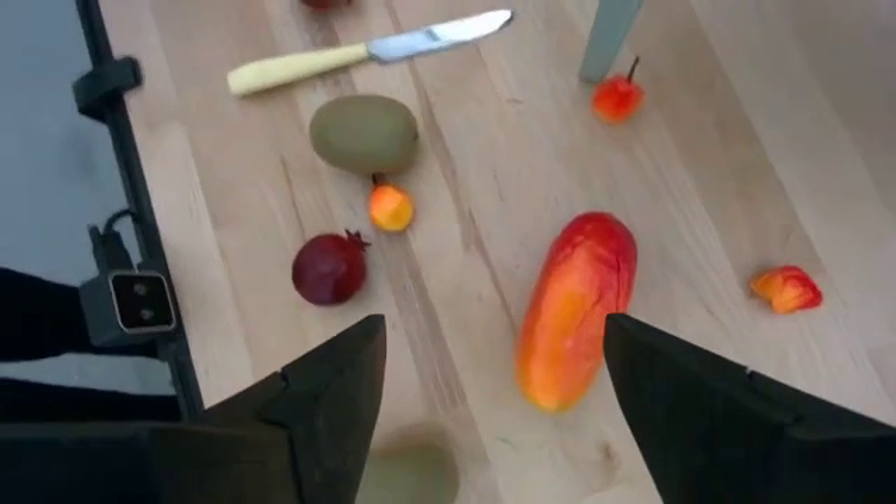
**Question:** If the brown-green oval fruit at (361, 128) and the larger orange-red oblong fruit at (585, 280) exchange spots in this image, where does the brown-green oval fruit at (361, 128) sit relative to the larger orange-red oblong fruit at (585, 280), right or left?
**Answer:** right

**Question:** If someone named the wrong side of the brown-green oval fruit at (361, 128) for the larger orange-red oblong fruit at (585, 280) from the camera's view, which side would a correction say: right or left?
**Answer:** right

